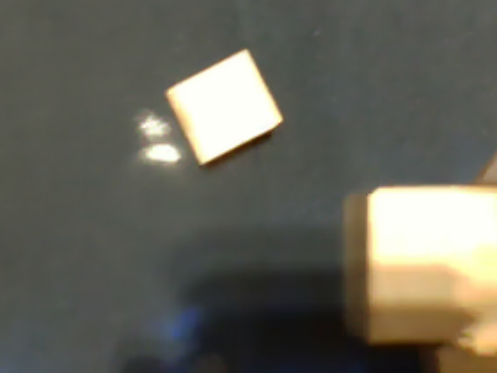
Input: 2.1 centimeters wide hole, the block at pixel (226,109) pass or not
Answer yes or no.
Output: no
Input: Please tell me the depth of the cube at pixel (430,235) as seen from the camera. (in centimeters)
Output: 27.3
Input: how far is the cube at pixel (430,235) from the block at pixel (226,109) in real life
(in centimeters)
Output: 8.4
